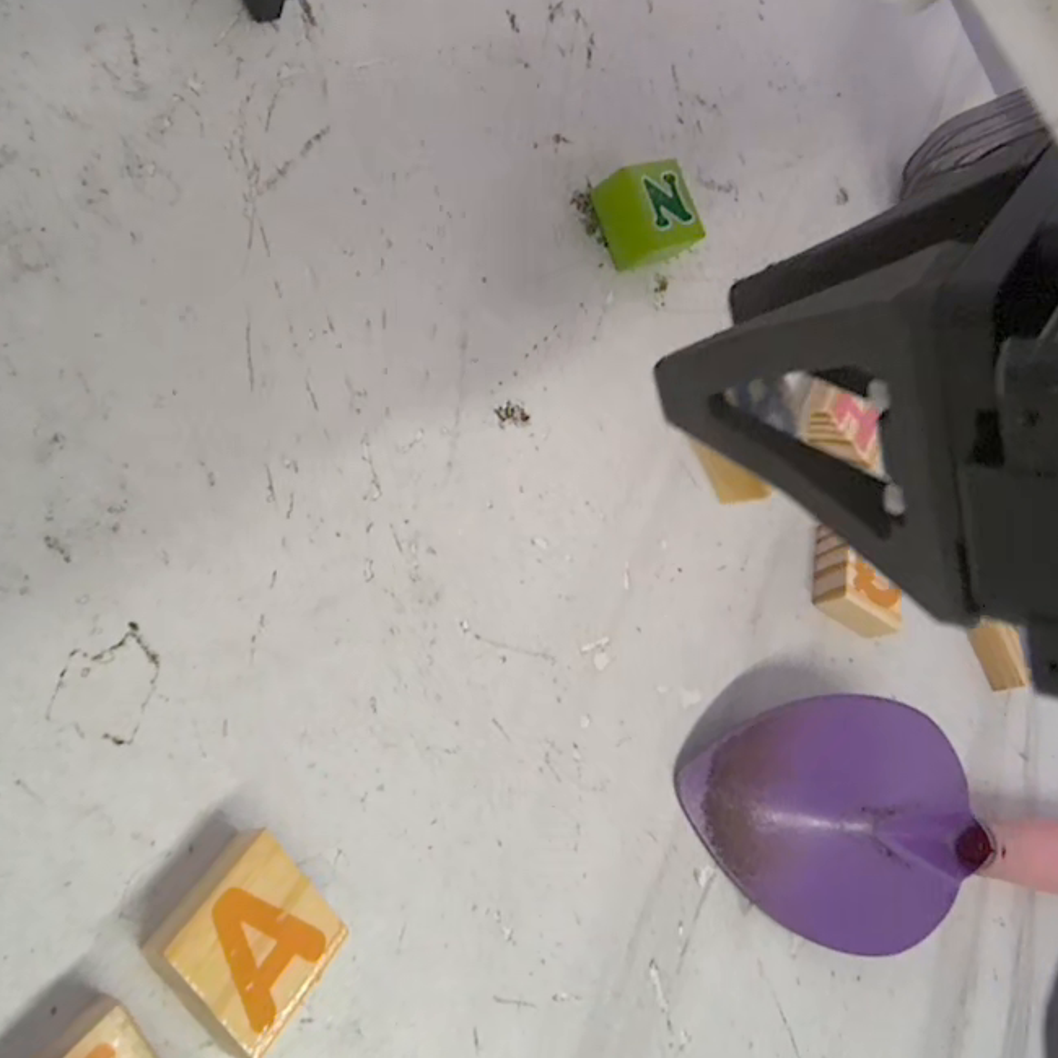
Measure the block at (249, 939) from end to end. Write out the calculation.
True size ≈ 3.2 cm
Endpoints: (197, 887), (307, 996)
Size in pixels = √((307 - 197)² + (996 - 887)²) = 155 px
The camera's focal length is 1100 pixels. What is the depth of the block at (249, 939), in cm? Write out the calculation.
Distance from the camera = focal length · true size / size in pixels = 1100 · 3.2 / 155 = 22.7 cm
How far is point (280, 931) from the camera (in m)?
0.229
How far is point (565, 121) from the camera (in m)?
0.389
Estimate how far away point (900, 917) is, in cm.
33.9
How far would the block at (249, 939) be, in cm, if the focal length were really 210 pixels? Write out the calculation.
Distance from the camera = focal length · true size / size in pixels = 210 · 3.2 / 155 = 4.3 cm
